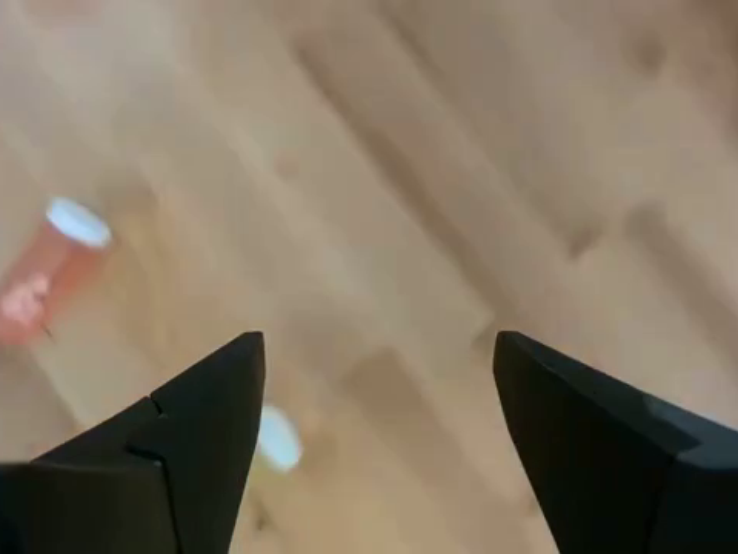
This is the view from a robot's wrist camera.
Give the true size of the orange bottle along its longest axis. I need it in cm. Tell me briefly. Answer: Around 6.9 cm, longest side.
